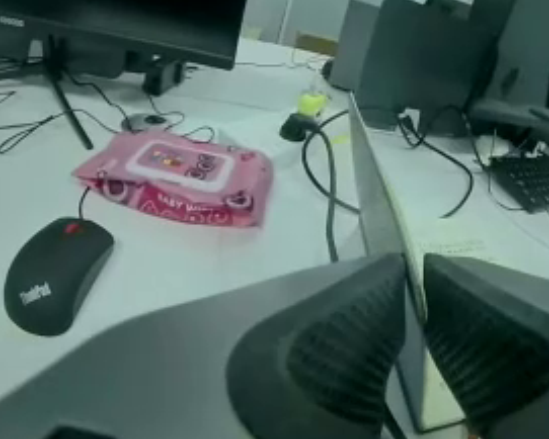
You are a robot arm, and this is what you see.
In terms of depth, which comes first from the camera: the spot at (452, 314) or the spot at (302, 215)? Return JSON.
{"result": "spot at (452, 314)"}
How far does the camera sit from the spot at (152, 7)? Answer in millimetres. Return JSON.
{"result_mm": 321}
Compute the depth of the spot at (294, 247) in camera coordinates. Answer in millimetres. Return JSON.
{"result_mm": 309}
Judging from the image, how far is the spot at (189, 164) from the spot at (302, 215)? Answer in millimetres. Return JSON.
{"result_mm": 125}
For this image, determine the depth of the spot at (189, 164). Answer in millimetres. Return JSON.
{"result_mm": 329}
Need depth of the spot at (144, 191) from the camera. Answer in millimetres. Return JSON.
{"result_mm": 304}
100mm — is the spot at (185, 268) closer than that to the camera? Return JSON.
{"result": false}
